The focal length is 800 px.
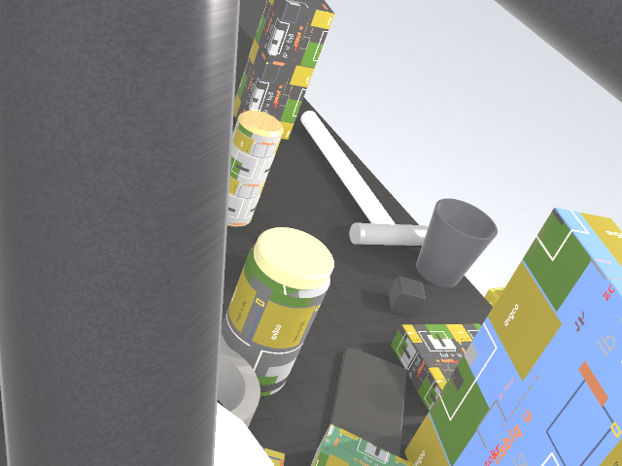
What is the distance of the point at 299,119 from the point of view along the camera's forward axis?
1.249 meters

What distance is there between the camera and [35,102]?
0.228 metres

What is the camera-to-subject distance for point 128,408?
0.906 ft

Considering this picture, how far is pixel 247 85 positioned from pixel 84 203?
3.049 ft

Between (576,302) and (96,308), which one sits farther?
(576,302)

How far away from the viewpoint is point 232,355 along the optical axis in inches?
27.90

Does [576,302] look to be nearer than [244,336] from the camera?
Yes

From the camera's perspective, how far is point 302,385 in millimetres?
778

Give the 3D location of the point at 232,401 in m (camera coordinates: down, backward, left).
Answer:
(0.149, -0.709, 0.069)

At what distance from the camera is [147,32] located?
0.221 metres

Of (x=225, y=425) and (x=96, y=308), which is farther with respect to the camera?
(x=225, y=425)

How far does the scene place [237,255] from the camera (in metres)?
0.911

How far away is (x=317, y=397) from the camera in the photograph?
2.533 feet

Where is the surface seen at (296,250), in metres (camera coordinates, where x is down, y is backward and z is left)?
(0.015, -0.691, 0.012)

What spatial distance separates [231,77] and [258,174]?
0.658m

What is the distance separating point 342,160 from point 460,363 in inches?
19.76

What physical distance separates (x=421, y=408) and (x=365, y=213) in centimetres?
33.1
